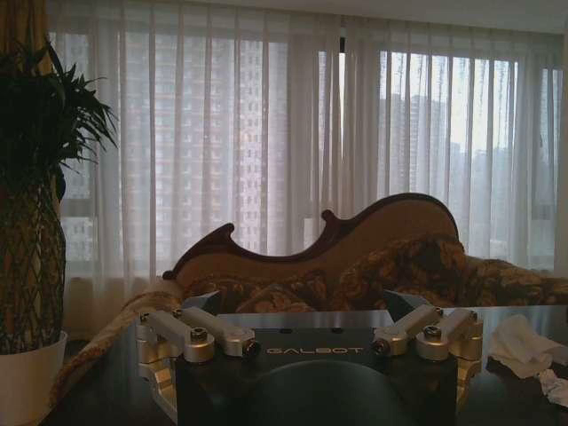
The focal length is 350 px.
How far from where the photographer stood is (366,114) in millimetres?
2611

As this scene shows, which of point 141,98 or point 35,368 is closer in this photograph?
point 35,368

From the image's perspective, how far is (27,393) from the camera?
61.03 inches

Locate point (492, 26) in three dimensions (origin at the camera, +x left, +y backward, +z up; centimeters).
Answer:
(-144.6, -241.6, 133.9)

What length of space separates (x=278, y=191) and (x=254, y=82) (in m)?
0.78

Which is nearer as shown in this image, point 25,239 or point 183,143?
point 25,239

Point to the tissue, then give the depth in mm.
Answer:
[523, 344], 496 mm

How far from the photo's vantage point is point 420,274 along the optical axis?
1.74 m

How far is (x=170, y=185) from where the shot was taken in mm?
2394

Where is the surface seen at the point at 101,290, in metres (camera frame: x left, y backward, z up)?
(1.253, -2.378, -0.498)

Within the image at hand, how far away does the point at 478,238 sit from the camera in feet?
9.03

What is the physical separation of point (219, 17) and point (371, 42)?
1112mm

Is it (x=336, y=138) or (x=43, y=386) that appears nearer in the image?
(x=43, y=386)

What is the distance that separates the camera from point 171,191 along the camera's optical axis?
7.862 ft

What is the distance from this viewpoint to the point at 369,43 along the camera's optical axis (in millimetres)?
2583

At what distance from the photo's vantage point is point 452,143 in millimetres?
2699

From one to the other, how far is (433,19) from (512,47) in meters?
0.87

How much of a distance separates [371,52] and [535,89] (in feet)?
4.58
